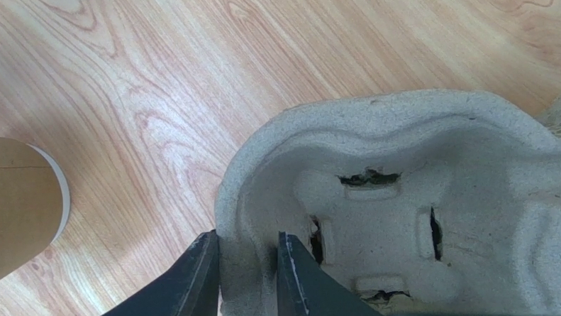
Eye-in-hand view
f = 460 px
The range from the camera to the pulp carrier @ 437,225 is 17.1 cm.
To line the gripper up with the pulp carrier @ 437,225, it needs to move 7.2 cm to the right.
